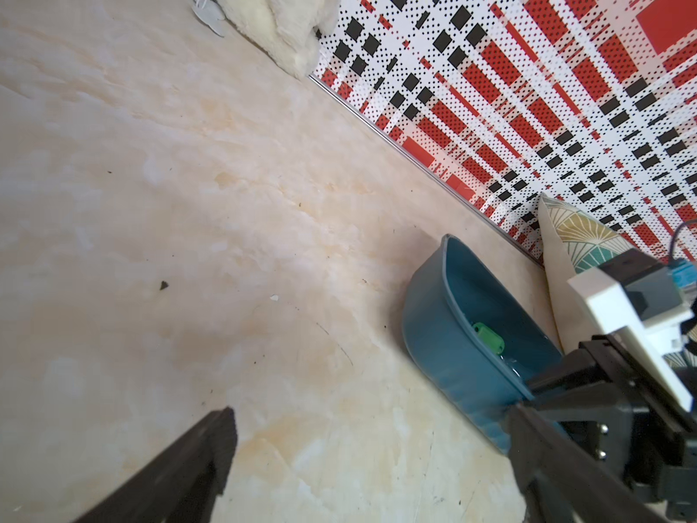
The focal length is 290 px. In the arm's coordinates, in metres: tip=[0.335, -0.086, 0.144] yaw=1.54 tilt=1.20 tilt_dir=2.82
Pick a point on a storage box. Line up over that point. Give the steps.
Storage box: at (424, 321)
Spot straight below the gripper: (242, 457)
Gap right in the image: about 0.109 m
Gap up in the image: about 0.091 m
Image right, in the arm's axes = (cos(yaw), sin(yaw)) = (cos(1.54), sin(1.54)) = (0.031, 1.000)
Image up, in the arm's axes = (-sin(yaw), cos(yaw)) = (-1.000, 0.031)
Move = gap right * image right + gap up * image up = 0.109 * (0.031, 1.000) + 0.091 * (-1.000, 0.031) = (-0.088, 0.112) m
New position = tip + move = (0.335, -0.086) + (-0.088, 0.112) = (0.247, 0.026) m
Length of the move = sqrt((-0.088)^2 + 0.112^2) = 0.142 m
Lined up to begin with (within 0.02 m)? 0.142 >= 0.02, so no
